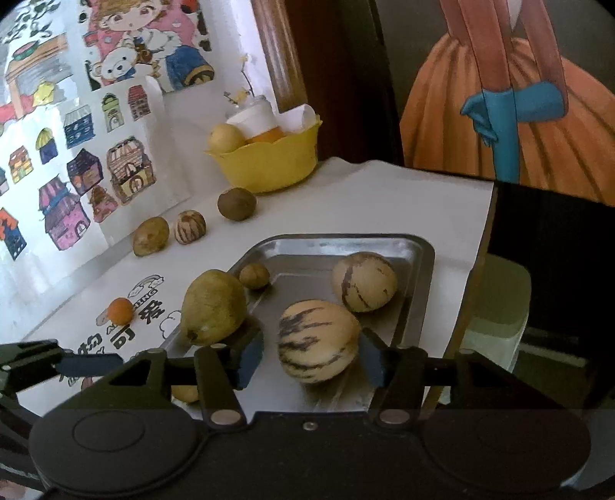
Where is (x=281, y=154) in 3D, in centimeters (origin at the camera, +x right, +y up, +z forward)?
(-4.4, 16.9, 41.3)

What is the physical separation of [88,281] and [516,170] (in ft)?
2.888

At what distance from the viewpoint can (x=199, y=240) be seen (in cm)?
39.7

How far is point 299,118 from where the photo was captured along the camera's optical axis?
445 mm

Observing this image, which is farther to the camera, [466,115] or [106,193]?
[466,115]

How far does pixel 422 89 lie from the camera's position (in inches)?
20.74

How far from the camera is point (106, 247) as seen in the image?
1.254 feet

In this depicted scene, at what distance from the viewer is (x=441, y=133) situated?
57.1 cm

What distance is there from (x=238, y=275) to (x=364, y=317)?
0.480 ft

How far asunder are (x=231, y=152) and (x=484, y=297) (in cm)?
54.4

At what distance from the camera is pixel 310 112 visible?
1.512 ft

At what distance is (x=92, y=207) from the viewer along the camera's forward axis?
0.349 m

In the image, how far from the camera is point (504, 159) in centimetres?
50.7

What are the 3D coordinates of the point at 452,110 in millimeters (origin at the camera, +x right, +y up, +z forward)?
(316, 346, 517)

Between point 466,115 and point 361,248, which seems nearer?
point 361,248

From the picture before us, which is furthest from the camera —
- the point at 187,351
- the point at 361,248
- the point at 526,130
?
the point at 526,130

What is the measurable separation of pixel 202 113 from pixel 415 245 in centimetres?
46.6

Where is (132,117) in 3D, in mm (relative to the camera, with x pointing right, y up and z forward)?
(-296, 246, 366)

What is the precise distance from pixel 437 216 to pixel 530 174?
16.06 inches

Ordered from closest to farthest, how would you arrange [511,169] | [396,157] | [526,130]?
[526,130], [511,169], [396,157]

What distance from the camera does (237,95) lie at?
465mm

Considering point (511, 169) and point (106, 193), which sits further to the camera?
point (511, 169)

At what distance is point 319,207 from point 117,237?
33.3 centimetres
